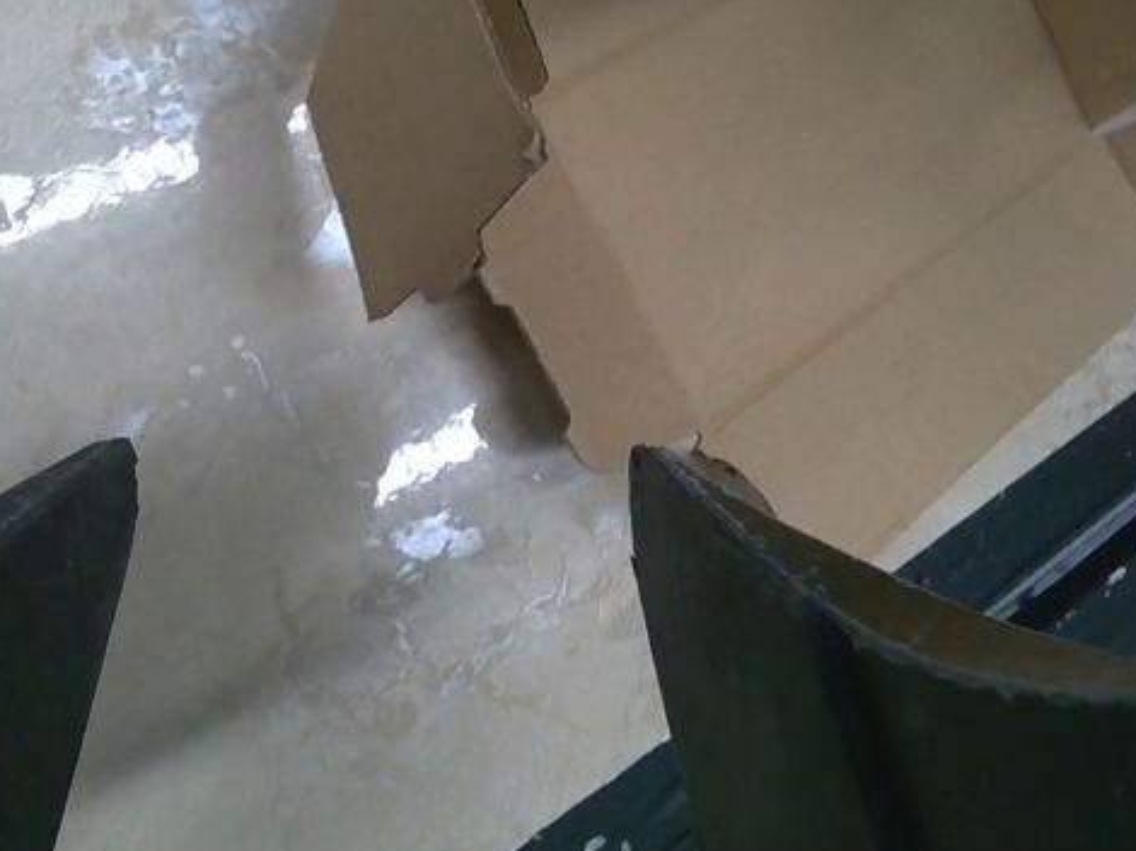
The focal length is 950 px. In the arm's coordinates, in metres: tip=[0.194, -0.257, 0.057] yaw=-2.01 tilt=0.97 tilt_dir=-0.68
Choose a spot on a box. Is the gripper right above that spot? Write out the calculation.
Box: at (757, 83)
Spot straight below the gripper: (307, 453)
Offset right in the image ≈ 0.117 m
Offset up in the image ≈ 0.092 m
Image right, in the arm's axes = (cos(yaw), sin(yaw)) = (cos(-2.01), sin(-2.01)) = (-0.425, -0.905)
Image up, in the arm's axes = (-sin(yaw), cos(yaw)) = (0.905, -0.425)
Move = offset right * image right + offset up * image up = 0.117 * (-0.425, -0.905) + 0.092 * (0.905, -0.425) = (0.034, -0.145) m
Target = tip + move = (0.194, -0.257) + (0.034, -0.145) = (0.228, -0.402) m
Distance to move = sqrt(0.034^2 + (-0.145)^2) = 0.149 m
Lined up (within 0.02 m)? 0.149 >= 0.02, so no
